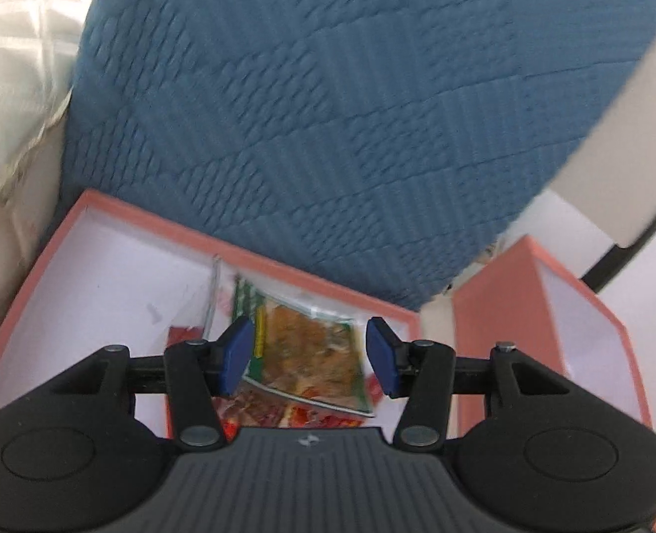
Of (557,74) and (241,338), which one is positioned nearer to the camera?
(241,338)

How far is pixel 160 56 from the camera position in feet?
0.590

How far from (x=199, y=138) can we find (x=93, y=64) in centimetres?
8.8

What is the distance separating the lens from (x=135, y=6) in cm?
15.0

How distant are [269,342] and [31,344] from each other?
0.557 feet

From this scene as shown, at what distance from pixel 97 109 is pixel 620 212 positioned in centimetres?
54.3

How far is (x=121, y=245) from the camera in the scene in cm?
25.5

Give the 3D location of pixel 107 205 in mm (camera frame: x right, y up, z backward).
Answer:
(-168, 44, -247)

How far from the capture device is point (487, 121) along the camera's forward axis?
0.739ft

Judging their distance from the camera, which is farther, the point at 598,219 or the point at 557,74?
the point at 598,219

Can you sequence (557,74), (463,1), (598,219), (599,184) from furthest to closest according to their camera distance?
(598,219), (599,184), (557,74), (463,1)

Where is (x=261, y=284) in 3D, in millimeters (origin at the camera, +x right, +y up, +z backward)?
(-54, -15, -304)

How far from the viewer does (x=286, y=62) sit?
0.633ft

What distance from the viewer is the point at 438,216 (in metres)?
0.286

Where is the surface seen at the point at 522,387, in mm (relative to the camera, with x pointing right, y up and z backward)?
(52, -33, -86)

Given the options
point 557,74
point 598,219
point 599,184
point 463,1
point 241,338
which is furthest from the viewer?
point 598,219

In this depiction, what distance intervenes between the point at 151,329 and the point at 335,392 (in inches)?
5.58

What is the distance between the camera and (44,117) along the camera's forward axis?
6.18 inches

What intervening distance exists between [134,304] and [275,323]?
0.106m

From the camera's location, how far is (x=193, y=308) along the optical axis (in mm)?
254

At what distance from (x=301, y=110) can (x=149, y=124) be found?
0.101 m

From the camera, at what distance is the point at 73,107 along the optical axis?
181 mm

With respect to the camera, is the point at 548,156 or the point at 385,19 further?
the point at 548,156
